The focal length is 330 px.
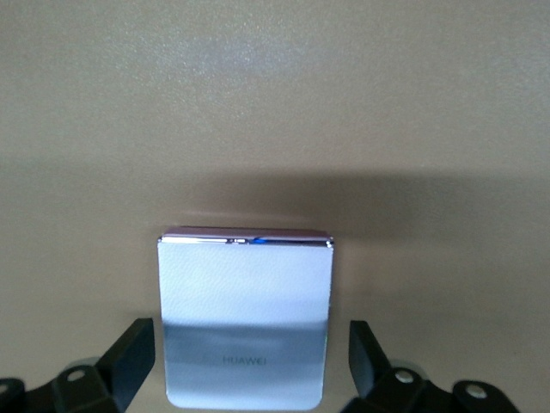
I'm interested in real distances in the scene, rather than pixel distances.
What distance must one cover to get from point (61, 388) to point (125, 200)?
0.078 metres

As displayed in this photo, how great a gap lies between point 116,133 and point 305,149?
84 mm

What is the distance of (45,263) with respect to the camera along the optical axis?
0.161 meters

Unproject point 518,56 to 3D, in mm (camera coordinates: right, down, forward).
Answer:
(97, -61, 133)

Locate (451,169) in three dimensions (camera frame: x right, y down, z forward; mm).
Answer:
(76, -16, 143)

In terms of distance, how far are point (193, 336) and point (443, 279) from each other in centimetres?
11.6

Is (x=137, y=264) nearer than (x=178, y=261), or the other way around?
(x=178, y=261)

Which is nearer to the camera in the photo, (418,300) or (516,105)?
(516,105)

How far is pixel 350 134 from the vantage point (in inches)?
5.59

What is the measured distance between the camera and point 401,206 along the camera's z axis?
148 millimetres

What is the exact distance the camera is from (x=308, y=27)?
0.134 m

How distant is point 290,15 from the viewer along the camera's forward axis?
0.133 m

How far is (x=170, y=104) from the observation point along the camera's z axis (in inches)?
5.60

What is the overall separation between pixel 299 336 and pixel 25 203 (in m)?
0.141

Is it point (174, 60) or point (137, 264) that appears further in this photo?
point (137, 264)

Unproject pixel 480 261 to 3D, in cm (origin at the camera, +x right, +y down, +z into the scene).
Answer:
(9.4, 2.5, 15.2)

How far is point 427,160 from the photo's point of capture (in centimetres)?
14.3

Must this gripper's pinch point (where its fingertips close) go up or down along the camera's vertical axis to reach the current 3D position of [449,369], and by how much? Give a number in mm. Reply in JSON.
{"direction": "down", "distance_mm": 21}

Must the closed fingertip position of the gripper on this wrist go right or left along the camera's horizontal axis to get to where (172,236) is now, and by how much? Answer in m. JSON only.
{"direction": "left", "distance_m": 0.033}

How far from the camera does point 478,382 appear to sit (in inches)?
3.87

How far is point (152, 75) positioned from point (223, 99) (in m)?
0.031

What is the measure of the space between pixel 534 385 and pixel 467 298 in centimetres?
6.0

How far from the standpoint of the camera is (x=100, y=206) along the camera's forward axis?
0.153 metres

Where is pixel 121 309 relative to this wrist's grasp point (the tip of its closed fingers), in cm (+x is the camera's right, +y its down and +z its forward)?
(-6.7, -0.9, 0.1)

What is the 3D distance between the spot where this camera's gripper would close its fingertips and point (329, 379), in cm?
4.7
